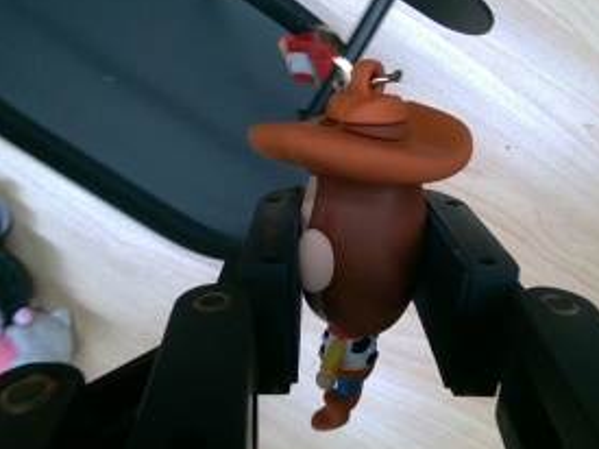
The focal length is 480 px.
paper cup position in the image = paper cup not visible
